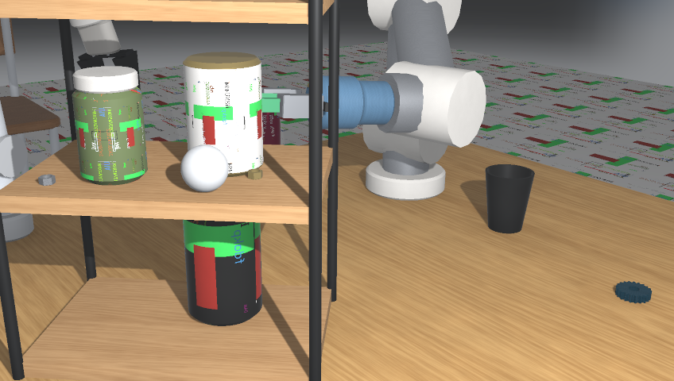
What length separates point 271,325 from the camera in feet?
2.64

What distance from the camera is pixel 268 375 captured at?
715mm

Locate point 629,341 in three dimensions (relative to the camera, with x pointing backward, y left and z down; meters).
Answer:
(-0.811, -0.314, 0.163)

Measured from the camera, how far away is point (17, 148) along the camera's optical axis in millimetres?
1028

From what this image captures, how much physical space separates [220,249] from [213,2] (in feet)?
0.87

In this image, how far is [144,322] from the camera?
806 millimetres

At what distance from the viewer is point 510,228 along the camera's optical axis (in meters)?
1.09

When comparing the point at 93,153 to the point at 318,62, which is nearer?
the point at 318,62

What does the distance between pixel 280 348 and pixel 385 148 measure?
538 millimetres

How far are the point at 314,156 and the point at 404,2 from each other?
0.56 metres

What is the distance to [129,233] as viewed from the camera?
42.35 inches

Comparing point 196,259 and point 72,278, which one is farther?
point 72,278

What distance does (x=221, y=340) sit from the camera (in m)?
0.77

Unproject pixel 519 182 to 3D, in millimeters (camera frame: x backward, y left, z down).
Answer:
(-1056, -255, -11)

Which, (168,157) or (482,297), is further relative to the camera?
(482,297)

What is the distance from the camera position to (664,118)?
4.31 metres

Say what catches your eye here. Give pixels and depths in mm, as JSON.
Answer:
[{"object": "nut", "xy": [47, 179], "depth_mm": 697}, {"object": "ball", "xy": [204, 168], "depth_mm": 662}]

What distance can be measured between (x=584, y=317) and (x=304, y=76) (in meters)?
4.65
